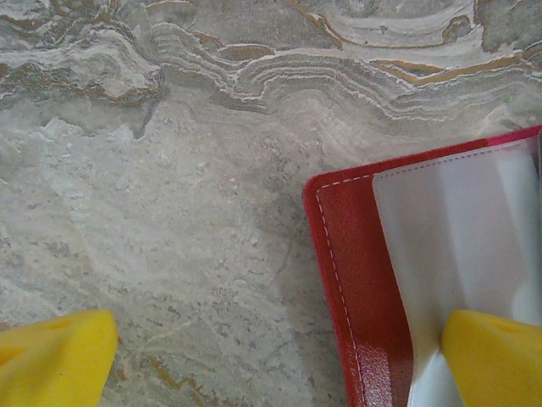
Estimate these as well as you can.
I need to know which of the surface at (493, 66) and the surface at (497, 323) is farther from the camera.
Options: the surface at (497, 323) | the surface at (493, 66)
the surface at (493, 66)
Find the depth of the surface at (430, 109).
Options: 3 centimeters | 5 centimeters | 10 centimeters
10 centimeters
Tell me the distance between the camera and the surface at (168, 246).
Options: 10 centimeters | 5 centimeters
10 centimeters
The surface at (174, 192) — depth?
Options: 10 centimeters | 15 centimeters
10 centimeters
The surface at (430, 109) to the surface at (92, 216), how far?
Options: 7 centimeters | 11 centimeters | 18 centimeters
11 centimeters
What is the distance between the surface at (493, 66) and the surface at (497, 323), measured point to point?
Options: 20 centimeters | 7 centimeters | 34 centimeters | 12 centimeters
7 centimeters
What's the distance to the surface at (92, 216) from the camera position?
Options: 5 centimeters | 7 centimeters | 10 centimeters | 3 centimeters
10 centimeters
